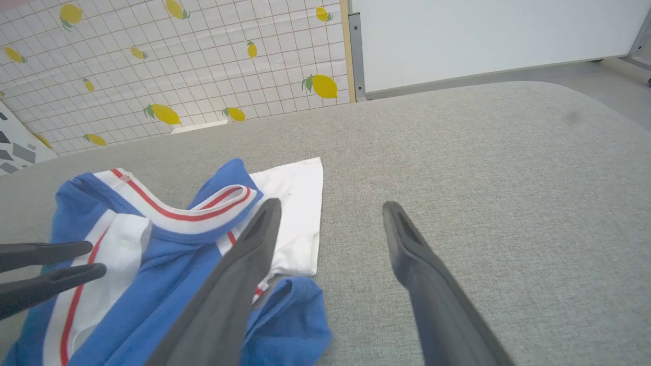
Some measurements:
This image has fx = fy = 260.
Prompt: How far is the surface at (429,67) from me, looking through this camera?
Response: It's roughly 0.918 metres from the lens.

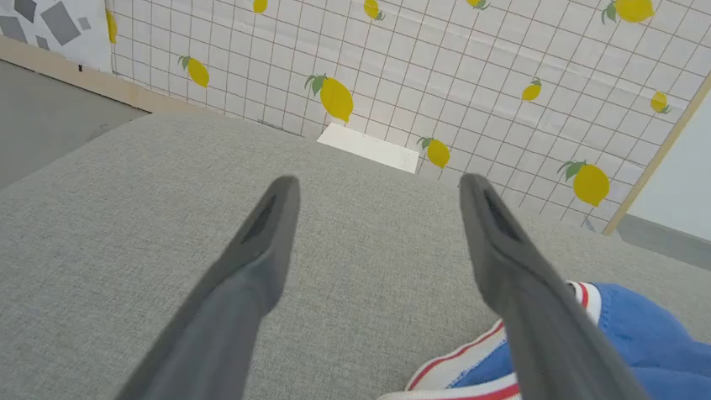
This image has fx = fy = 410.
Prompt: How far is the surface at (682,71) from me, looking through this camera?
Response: It's roughly 0.666 metres from the lens.

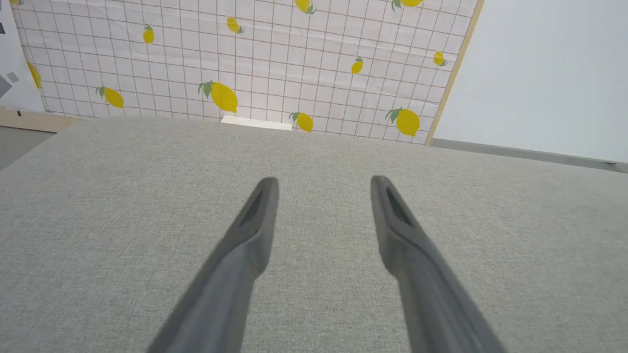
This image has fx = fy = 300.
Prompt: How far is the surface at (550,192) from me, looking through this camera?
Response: It's roughly 0.376 metres from the lens.

